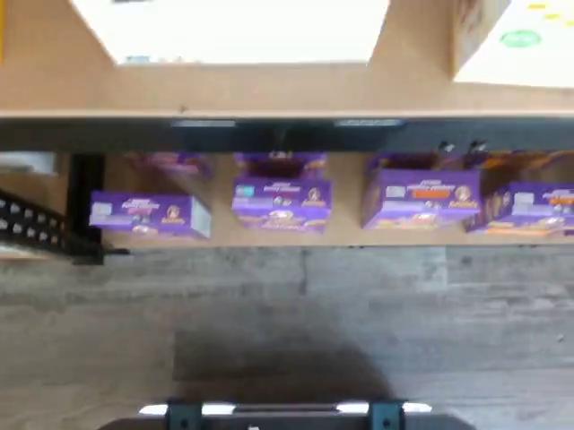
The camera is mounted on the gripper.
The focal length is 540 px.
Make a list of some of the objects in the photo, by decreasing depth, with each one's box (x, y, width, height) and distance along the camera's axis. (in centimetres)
- white box: [0, 151, 57, 24]; 91.1 cm
- purple snack box: [135, 152, 78, 26]; 89.2 cm
- purple snack box: [234, 152, 93, 26]; 85.6 cm
- purple snack box: [465, 182, 109, 54]; 76.1 cm
- purple snack box: [232, 177, 100, 56]; 75.7 cm
- purple snack box: [362, 169, 118, 60]; 75.3 cm
- purple snack box: [90, 192, 122, 47]; 75.3 cm
- white box: [70, 0, 319, 64]; 26.7 cm
- white box: [454, 0, 120, 88]; 25.4 cm

